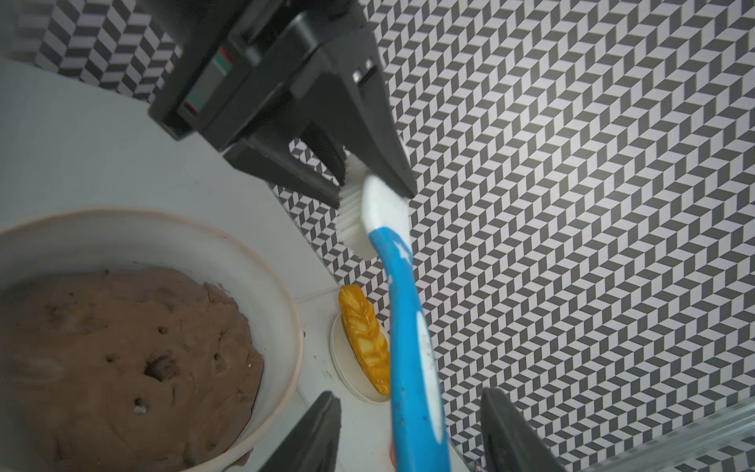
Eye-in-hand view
(1) quick check: the scrub brush seen at <373, 217> left or right of the tool tip
Solution: Left
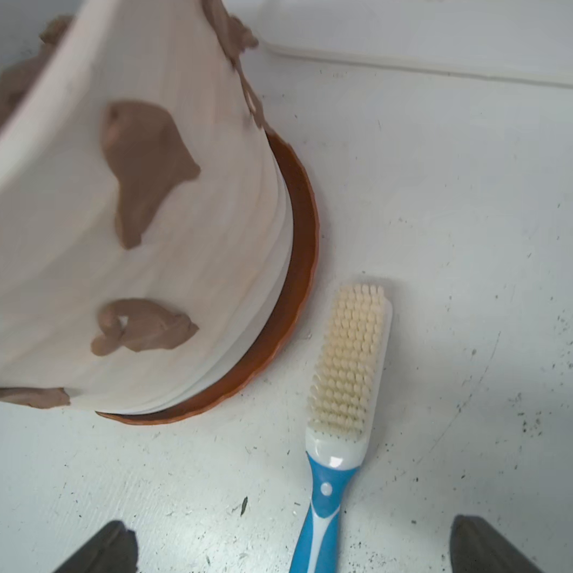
(2) quick check: the white-bristled brush seen at <348, 378> left or right of the tool tip
Solution: Right
